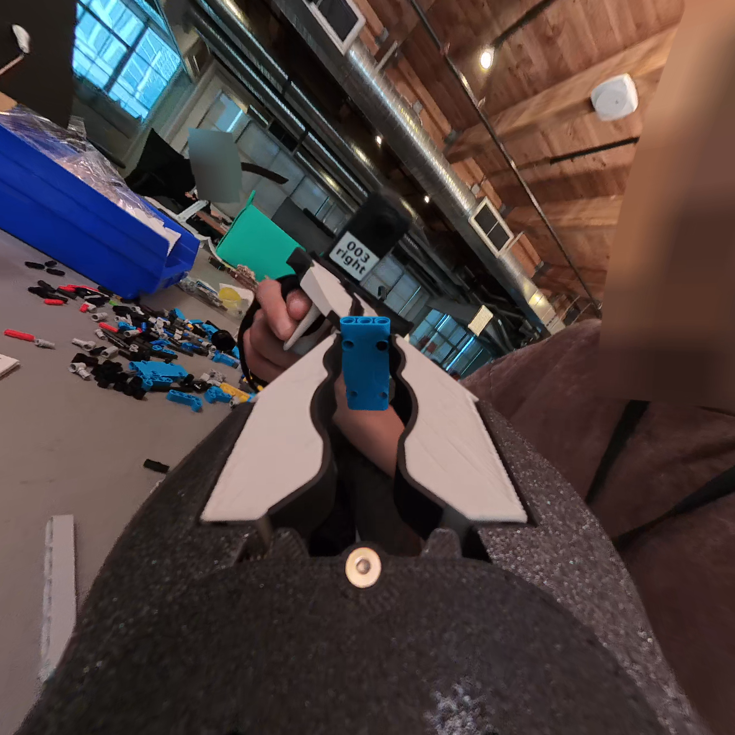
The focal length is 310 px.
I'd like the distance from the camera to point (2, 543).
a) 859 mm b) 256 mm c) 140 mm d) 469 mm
c)
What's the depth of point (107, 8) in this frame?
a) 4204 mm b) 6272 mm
a)
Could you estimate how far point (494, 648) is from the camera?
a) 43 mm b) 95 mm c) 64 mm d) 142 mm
a)
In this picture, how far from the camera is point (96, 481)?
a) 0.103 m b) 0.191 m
b)
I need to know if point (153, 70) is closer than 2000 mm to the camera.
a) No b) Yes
a)
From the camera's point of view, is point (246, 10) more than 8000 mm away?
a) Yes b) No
b)
